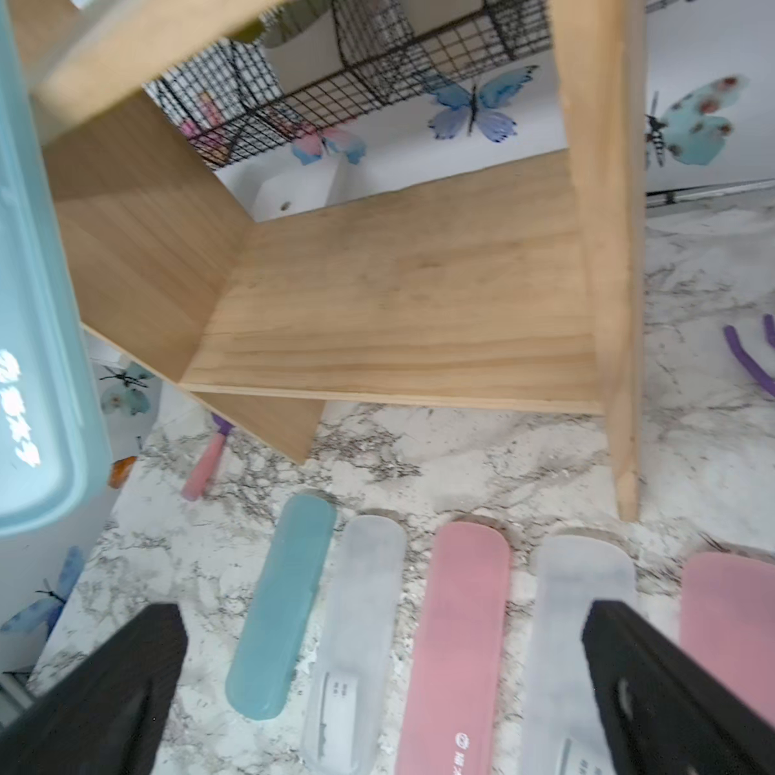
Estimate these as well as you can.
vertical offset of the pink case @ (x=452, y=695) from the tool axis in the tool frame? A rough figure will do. It's 31 cm down.
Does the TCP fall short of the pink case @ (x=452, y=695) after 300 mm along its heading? no
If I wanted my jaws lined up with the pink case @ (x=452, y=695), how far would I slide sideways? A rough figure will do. I'd say 7 cm to the right.
